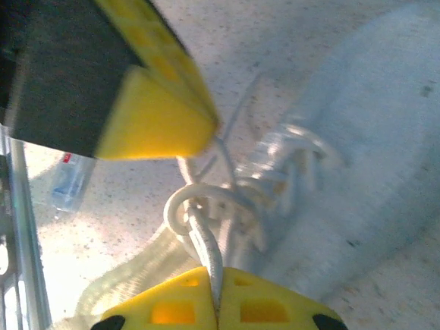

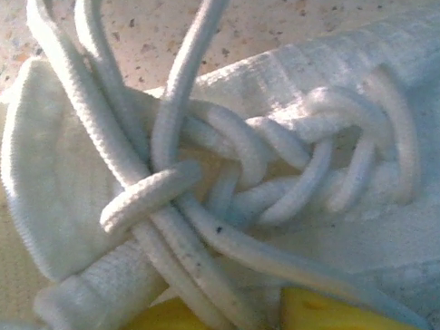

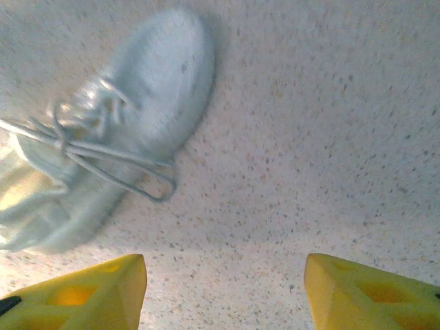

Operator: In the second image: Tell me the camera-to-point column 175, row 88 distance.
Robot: Roughly 0.070 metres
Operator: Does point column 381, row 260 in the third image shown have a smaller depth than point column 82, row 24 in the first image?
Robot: No
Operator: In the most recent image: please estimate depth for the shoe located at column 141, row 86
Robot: Roughly 0.222 metres
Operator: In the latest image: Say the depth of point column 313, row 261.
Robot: Roughly 0.086 metres
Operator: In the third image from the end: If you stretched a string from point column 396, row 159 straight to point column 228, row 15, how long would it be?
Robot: Roughly 0.203 metres
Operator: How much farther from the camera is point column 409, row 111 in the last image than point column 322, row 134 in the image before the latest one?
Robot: 0.159 metres
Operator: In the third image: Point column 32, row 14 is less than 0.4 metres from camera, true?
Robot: Yes
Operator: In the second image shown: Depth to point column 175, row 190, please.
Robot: Roughly 0.063 metres
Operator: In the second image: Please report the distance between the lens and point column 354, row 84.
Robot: Roughly 0.079 metres
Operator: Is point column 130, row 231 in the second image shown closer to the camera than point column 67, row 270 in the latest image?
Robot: Yes
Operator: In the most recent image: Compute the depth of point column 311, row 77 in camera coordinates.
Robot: Roughly 0.242 metres
